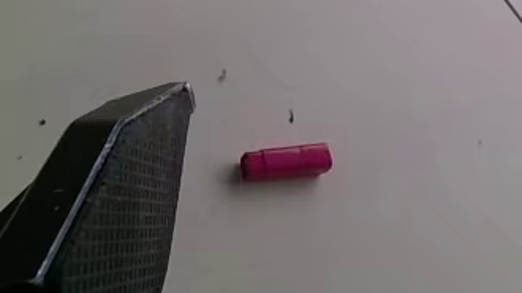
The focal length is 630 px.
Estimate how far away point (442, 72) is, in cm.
28.4
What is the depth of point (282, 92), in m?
0.241
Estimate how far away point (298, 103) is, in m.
0.241
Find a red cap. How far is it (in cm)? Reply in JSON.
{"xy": [310, 160], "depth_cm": 22.3}
